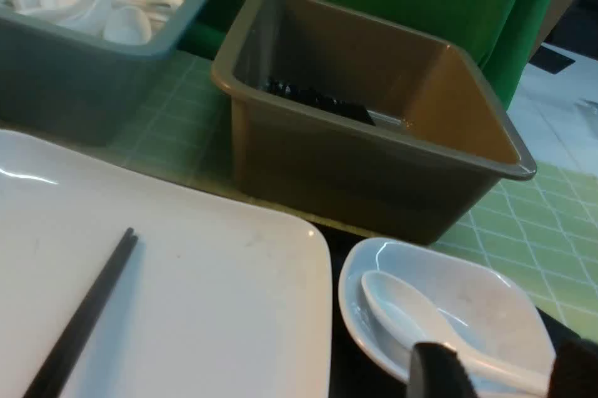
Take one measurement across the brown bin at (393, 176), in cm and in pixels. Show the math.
Physical size ~ 22.2 cm
Edges: (212, 75), (534, 173)
Size in pixels = sqrt((534 - 212)**2 + (173 - 75)**2) = 337 px
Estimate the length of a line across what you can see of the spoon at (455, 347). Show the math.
Physical size ~ 10.1 cm
Edges: (362, 286), (518, 389)
Size in pixels = sqrt((518 - 362)**2 + (389 - 286)**2) = 187 px
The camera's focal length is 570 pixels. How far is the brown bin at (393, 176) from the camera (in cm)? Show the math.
Distance from the camera = focal length * physical size / size in pixels = 570 * 22.2 / 337 = 37.5 cm
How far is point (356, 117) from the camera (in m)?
0.603
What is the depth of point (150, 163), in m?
0.432
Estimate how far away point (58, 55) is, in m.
0.367
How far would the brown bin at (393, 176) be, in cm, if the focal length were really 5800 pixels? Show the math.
Distance from the camera = focal length * physical size / size in pixels = 5800 * 22.2 / 337 = 382.1 cm
